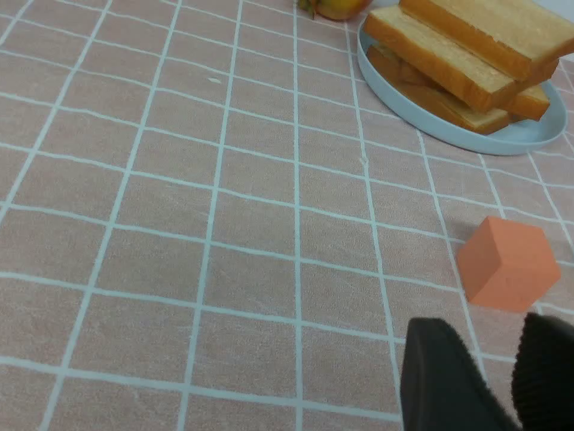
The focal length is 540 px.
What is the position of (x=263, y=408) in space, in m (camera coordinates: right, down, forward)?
(-0.010, 0.078, 0.217)

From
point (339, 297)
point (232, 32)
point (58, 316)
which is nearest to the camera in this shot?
point (58, 316)

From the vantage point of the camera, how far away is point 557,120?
46.2 centimetres

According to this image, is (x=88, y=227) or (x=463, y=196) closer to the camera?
(x=88, y=227)

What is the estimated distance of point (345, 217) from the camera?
31.9cm

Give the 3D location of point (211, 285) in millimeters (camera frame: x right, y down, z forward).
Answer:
(-35, 33, 251)

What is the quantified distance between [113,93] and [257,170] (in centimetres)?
9.9

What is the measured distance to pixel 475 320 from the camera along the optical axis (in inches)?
11.63

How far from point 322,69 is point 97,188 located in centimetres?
23.2

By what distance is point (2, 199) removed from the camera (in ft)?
0.802

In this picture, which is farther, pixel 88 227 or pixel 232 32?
pixel 232 32

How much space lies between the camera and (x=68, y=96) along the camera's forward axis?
310 millimetres

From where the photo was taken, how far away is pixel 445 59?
39.5cm

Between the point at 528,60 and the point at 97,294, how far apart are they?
32.1 cm

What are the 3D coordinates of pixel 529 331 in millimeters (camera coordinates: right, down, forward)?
(50, 24, 113)

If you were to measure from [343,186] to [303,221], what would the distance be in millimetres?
49

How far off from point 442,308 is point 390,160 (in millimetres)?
124

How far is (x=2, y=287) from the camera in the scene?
0.215 meters

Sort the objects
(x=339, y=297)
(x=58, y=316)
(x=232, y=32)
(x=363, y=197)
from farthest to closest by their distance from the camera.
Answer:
(x=232, y=32), (x=363, y=197), (x=339, y=297), (x=58, y=316)

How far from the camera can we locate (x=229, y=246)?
27.1cm

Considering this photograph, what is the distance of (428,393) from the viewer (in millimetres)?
89

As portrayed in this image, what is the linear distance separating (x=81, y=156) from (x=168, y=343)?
0.116 meters

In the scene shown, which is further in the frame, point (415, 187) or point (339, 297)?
point (415, 187)
